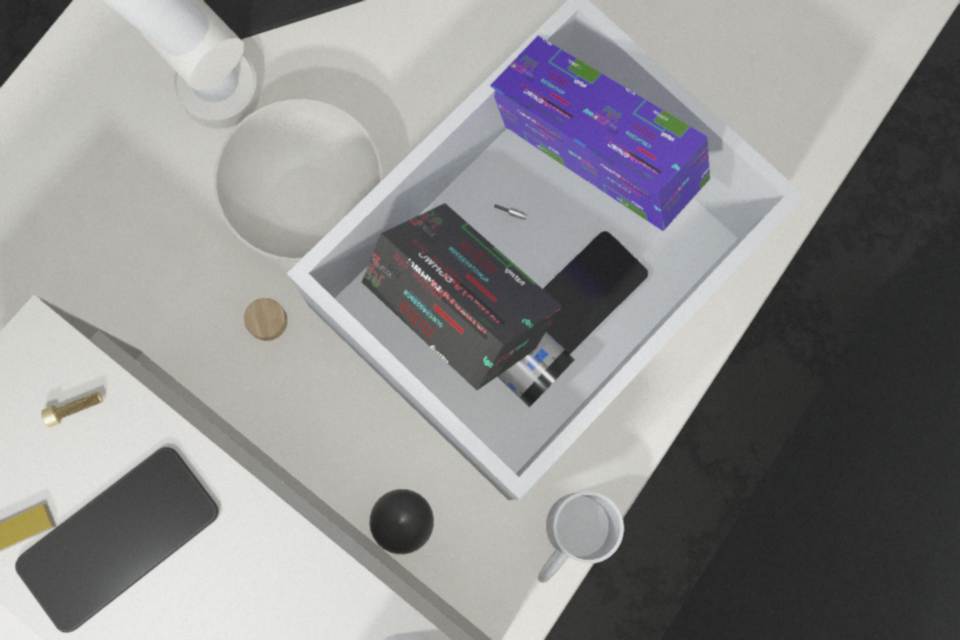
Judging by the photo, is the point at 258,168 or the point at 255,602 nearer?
the point at 255,602

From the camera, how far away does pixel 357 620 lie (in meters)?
0.818

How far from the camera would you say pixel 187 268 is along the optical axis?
3.827 ft

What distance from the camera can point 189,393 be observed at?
1.137 meters

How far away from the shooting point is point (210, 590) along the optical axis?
2.684 ft

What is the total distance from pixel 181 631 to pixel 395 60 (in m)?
0.681

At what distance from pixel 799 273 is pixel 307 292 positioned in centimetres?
142.4

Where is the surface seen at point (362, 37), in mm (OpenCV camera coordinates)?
(-134, -323, 1220)

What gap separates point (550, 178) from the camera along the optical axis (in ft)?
3.922

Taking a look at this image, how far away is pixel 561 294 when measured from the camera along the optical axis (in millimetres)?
1165

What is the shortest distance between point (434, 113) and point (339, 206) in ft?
0.500

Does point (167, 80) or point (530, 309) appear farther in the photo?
point (167, 80)

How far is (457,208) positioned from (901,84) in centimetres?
53.5

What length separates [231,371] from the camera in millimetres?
1149

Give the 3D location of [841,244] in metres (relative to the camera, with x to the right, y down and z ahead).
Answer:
(0.737, -0.154, 2.178)

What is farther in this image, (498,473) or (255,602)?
(498,473)

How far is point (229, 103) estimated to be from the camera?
1164mm
